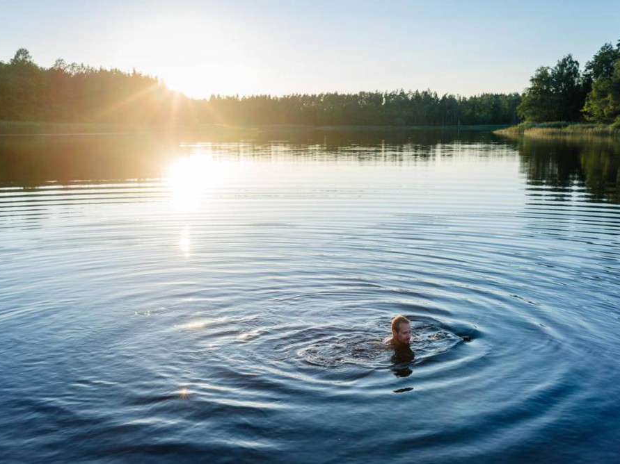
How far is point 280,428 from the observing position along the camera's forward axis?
857 cm

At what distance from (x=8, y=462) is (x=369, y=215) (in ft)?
64.4

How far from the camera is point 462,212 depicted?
2666 cm

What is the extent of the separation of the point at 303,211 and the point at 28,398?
18398 millimetres

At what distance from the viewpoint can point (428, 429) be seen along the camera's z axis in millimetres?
8510

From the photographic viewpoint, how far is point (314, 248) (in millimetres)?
19562

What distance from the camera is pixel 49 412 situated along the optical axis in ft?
29.5

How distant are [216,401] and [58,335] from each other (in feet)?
14.4

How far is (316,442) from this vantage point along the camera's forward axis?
8.23m

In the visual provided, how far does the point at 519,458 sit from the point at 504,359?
9.98 ft

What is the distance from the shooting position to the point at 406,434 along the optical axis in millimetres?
8411

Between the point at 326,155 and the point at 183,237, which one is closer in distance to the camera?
the point at 183,237

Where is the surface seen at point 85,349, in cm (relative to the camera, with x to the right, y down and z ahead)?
(-405, 214, 1124)

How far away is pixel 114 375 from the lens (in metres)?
10.2

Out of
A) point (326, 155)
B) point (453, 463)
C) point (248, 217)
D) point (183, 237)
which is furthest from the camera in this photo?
point (326, 155)

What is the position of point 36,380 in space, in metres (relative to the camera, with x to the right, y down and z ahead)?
(-4.40, 2.40, 10.01)

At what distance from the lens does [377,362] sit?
420 inches

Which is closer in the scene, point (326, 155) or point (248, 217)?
point (248, 217)

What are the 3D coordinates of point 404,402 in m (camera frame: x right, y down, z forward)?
(1.42, 2.56, 9.26)

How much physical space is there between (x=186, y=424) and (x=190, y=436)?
0.32 meters

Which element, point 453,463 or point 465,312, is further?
point 465,312

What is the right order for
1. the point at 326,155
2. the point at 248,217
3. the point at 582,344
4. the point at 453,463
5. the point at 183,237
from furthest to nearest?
the point at 326,155 → the point at 248,217 → the point at 183,237 → the point at 582,344 → the point at 453,463

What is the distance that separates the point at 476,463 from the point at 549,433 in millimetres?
1324
